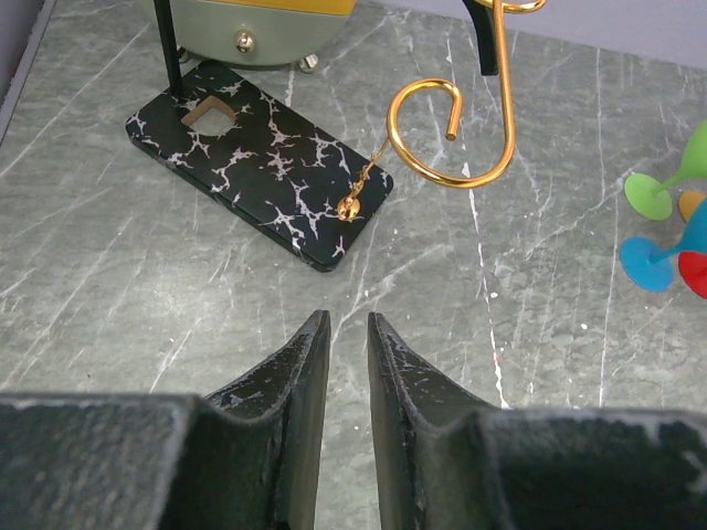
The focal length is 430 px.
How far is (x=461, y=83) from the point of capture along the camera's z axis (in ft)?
1.964

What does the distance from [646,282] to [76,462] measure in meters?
0.629

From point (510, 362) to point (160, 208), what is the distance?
391 mm

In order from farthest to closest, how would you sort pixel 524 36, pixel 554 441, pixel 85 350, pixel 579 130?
pixel 524 36
pixel 579 130
pixel 85 350
pixel 554 441

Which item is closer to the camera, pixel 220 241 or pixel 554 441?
pixel 554 441

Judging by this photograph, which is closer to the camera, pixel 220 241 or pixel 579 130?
pixel 220 241

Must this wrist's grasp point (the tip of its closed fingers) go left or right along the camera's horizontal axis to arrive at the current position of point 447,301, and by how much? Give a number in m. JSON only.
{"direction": "right", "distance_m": 0.100}

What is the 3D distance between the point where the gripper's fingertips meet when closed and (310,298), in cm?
28.2

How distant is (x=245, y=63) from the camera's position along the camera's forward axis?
0.499 m

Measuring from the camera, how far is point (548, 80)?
25.39 inches

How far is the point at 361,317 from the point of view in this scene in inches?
17.01

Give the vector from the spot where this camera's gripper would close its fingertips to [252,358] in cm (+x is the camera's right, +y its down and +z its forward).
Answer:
(-9.3, 6.4, 24.5)

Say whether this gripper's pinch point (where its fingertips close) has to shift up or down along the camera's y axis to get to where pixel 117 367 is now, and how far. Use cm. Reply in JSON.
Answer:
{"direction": "down", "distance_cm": 6.6}

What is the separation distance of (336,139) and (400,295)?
7.49 inches

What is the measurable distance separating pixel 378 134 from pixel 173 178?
0.797ft

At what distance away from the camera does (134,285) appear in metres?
0.397

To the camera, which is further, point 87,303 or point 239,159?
point 239,159

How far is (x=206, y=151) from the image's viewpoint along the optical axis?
44.5cm

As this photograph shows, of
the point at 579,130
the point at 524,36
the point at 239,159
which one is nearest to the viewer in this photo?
the point at 239,159

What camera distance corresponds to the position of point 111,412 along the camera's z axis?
34mm

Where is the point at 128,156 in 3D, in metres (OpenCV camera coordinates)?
(-0.232, -0.116, 0.445)

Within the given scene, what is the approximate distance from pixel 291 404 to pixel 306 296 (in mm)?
355

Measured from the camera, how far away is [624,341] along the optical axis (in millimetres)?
488

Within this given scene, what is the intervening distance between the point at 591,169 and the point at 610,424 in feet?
2.137

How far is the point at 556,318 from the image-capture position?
0.481 m

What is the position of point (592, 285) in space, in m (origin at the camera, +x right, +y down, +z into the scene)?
(0.285, 0.021, 0.510)

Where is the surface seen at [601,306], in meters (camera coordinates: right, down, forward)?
(0.291, 0.045, 0.501)
